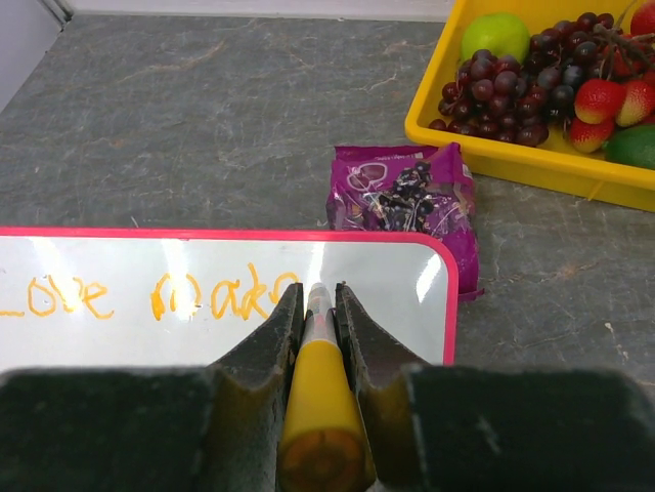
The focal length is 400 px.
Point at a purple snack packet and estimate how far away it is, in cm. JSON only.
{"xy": [385, 189], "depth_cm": 36.5}
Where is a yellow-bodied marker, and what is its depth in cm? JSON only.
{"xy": [323, 455], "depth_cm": 6.4}
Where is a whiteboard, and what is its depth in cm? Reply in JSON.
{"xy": [94, 297], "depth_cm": 25.2}
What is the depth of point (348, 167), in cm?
37.9
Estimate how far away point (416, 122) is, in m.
0.40
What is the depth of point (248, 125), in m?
0.52
